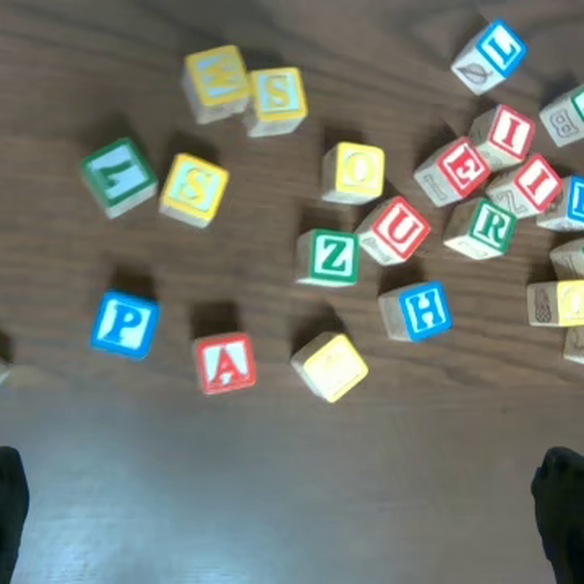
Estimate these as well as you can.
Seen in the photo, is the yellow block located at 576,310 positioned left or right of the blue block located at 130,313?
(A) right
(B) left

(A)

Hey, quick question: would the blue block located at 130,313 be too wide for the gripper if the fingers open to 0.045 m?
(A) No
(B) Yes

(A)

